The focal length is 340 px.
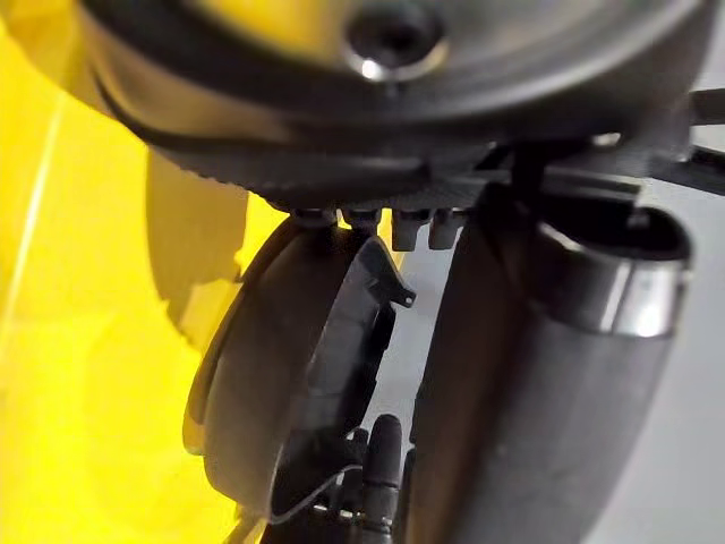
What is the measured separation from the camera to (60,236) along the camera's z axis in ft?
0.241

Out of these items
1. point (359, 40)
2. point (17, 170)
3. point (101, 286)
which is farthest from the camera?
point (101, 286)

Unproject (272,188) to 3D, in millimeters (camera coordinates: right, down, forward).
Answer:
(-21, -20, 66)

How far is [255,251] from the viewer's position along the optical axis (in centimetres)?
14.6

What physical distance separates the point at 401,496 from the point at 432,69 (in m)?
0.092

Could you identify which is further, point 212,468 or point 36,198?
point 212,468

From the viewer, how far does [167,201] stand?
0.097 meters

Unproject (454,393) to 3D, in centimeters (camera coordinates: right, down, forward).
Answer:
(1.4, 1.9, 6.1)

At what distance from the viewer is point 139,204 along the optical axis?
0.293 ft

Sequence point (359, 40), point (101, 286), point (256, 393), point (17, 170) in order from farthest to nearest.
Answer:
1. point (256, 393)
2. point (101, 286)
3. point (17, 170)
4. point (359, 40)

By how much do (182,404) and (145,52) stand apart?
0.124 metres

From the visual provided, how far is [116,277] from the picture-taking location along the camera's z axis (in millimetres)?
89

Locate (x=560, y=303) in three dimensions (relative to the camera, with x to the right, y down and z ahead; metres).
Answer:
(0.024, 0.002, 0.045)

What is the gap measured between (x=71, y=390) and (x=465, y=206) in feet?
0.358

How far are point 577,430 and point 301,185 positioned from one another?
2.40 inches

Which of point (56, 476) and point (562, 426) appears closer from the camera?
point (562, 426)

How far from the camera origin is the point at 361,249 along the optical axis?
0.502ft

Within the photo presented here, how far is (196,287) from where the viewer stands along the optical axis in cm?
11.9

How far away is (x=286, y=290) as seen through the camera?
13.9 cm

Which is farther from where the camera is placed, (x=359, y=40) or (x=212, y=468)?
(x=212, y=468)

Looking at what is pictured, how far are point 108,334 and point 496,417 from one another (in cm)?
10.0

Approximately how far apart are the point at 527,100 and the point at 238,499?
0.160m

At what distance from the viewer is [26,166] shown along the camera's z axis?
0.063 m
